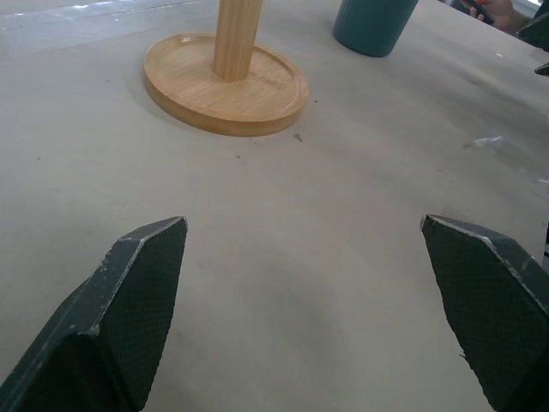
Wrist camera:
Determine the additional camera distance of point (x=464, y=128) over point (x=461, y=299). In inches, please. 9
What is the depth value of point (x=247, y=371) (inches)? 5
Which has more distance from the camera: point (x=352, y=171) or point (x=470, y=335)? point (x=352, y=171)
